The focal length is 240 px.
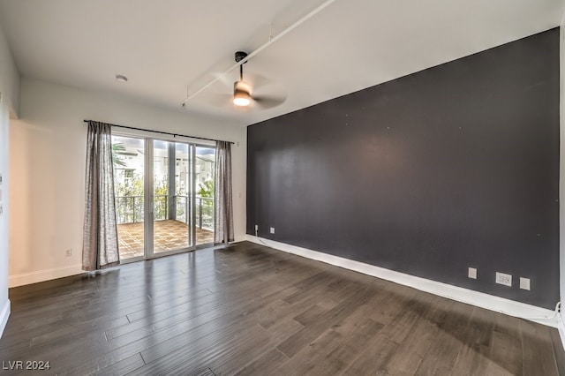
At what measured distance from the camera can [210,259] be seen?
4.25m

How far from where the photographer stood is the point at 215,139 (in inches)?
202

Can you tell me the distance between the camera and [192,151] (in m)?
4.88

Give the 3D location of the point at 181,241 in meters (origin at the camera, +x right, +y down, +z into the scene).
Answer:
(-2.06, 1.09, 4.83)

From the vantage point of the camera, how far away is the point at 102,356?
186 centimetres

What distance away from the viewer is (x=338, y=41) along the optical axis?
2.44 metres

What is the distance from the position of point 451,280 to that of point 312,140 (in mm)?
2929

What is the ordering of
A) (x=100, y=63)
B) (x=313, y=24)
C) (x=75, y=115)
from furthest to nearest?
(x=75, y=115) > (x=100, y=63) > (x=313, y=24)

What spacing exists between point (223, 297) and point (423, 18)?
3516mm

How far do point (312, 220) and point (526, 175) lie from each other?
9.36 ft

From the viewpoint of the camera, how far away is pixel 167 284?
10.5 feet

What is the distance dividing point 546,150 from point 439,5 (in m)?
1.72

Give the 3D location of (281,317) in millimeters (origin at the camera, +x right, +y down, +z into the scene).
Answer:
(-14, 1325, 2426)

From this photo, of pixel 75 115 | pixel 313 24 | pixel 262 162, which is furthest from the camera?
pixel 262 162

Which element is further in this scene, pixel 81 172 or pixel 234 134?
pixel 234 134

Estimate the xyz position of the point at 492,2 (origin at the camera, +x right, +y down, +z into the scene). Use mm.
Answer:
(1716, -1521, 1938)

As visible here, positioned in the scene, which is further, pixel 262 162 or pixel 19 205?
pixel 262 162

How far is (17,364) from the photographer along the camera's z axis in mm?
1753

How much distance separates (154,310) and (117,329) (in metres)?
0.38

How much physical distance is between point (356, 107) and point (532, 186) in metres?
2.31

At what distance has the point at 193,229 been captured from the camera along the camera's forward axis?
486 centimetres

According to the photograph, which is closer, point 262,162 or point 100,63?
point 100,63

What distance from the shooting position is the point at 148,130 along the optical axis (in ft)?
13.9
